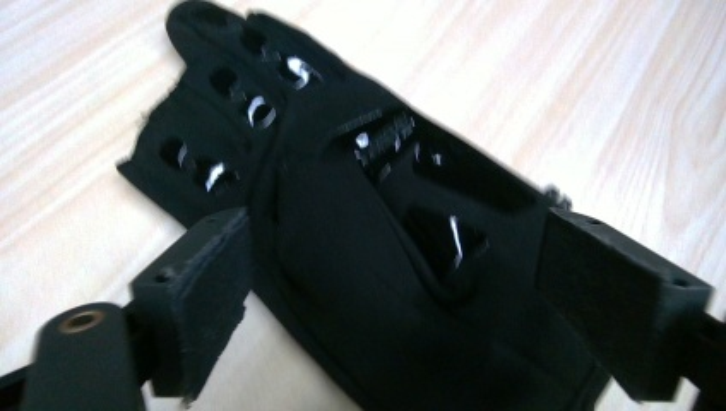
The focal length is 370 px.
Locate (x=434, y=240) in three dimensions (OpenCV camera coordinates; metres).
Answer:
(0.024, 0.012, 0.127)

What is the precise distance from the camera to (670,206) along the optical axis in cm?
15.3

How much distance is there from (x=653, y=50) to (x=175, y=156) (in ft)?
0.755

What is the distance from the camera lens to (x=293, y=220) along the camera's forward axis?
0.416ft

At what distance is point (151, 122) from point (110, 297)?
6.6 centimetres

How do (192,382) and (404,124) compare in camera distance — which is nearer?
(192,382)

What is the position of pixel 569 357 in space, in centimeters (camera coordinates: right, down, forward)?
(5.9, 4.3, 10.6)

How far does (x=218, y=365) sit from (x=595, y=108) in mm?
190

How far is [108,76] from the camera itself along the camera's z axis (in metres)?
0.164

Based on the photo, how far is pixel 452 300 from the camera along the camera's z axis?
11.9 centimetres

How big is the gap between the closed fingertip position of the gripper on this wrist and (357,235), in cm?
1.8

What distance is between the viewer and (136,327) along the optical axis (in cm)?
6.2

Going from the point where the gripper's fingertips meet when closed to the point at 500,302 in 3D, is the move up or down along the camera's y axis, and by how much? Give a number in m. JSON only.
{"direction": "down", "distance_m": 0.023}

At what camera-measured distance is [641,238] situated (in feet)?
0.483

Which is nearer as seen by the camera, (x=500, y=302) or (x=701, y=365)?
(x=701, y=365)

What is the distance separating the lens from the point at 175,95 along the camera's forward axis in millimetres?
148

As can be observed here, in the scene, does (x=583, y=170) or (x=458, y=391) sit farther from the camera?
(x=583, y=170)

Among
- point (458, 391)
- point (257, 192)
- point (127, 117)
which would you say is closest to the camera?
point (458, 391)

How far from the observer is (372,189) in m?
0.136

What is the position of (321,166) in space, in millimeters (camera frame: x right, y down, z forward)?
(-16, -14, 137)

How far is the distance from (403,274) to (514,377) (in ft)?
0.150

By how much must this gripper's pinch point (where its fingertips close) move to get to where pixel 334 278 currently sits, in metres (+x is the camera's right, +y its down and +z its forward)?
(-0.019, 0.016, 0.007)

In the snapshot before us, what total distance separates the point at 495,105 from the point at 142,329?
159 millimetres

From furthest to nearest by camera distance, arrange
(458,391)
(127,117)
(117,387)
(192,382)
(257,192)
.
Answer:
(127,117), (257,192), (458,391), (192,382), (117,387)

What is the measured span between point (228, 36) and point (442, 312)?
0.143m

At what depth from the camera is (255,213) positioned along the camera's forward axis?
0.429 feet

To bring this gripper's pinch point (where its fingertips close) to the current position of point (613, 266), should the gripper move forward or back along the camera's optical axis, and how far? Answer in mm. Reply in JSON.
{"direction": "back", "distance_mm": 43}
